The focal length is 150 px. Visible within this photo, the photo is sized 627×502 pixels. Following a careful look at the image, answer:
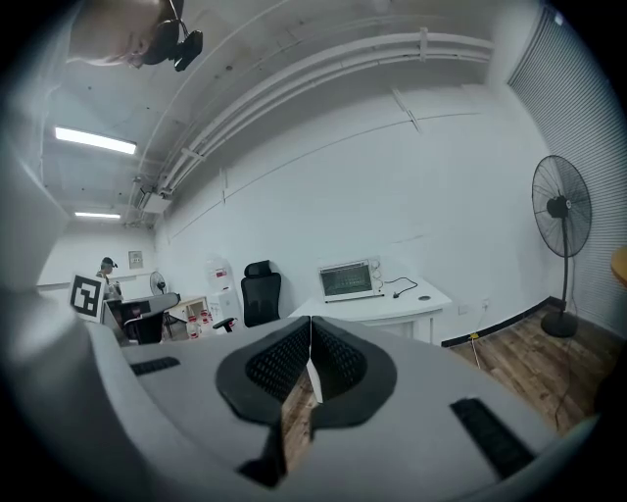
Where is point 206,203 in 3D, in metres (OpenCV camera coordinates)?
(-1.807, -0.755, 2.146)

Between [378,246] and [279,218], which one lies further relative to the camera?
[279,218]

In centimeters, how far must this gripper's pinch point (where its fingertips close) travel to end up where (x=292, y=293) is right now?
147.6

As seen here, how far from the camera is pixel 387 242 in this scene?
1139 millimetres

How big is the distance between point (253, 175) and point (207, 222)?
3.867 ft

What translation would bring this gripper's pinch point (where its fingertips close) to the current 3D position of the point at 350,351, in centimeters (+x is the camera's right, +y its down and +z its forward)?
(2.7, 0.3, -3.8)

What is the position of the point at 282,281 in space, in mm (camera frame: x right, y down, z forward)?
(-319, 370, 1550)

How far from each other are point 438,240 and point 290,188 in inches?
57.48

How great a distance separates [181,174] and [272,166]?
1726 millimetres

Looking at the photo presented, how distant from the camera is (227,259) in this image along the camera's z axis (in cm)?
190.4

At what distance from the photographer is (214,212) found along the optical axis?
2.038 meters

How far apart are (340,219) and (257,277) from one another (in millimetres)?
1071

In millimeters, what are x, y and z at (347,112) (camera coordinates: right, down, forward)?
(376, -1450, 1227)

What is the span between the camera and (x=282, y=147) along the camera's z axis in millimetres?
1533

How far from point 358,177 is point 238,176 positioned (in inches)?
62.97

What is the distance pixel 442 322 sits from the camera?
825mm

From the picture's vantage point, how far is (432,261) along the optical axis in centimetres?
99.2

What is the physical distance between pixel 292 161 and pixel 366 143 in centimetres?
79.4

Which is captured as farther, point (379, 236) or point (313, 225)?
point (313, 225)

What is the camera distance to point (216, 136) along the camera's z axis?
4.628 feet

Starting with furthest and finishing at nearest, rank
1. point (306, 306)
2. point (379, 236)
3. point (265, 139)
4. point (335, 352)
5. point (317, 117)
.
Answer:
point (265, 139) → point (317, 117) → point (379, 236) → point (306, 306) → point (335, 352)

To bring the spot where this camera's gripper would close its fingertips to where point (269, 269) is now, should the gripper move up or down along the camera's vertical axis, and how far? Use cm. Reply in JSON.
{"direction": "down", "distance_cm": 17.6}

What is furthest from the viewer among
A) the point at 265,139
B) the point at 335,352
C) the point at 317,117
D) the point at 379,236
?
the point at 265,139

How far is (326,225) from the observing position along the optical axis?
4.405 ft

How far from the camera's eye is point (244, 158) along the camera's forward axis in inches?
70.37

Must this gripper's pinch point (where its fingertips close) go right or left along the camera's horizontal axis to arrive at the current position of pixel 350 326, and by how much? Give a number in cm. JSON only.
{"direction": "right", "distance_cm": 3.2}

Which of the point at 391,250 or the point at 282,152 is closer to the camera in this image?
the point at 391,250
